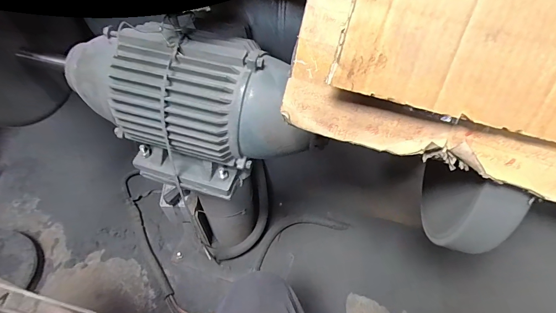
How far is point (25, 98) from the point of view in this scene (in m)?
0.705

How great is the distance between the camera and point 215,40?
0.482m

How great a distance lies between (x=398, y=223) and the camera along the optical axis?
1002mm

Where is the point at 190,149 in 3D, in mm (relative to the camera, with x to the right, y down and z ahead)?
(-145, -11, 531)

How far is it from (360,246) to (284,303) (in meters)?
0.527

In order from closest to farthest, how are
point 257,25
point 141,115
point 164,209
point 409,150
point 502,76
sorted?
1. point 502,76
2. point 409,150
3. point 141,115
4. point 257,25
5. point 164,209

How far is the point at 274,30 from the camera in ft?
2.143

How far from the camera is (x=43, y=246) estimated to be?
1.076m

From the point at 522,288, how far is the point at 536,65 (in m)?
0.956

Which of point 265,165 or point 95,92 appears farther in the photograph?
point 265,165

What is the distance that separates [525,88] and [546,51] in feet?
0.110

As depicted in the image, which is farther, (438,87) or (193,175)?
(193,175)

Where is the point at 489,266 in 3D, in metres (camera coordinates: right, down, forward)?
(0.643, 0.335, 0.975)

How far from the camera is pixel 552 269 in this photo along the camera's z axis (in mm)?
973

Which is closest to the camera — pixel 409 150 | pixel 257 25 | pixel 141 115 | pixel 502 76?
pixel 502 76

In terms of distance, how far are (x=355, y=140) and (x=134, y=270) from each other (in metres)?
0.921

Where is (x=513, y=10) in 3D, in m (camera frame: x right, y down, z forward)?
(0.202, -0.126, 0.275)

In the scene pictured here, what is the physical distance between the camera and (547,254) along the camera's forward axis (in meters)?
0.988

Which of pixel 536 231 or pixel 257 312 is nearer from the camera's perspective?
pixel 257 312

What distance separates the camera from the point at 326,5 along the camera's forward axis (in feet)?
1.142

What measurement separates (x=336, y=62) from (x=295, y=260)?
2.620 feet

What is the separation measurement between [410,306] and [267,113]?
78.1 centimetres

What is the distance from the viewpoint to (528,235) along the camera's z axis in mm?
1010
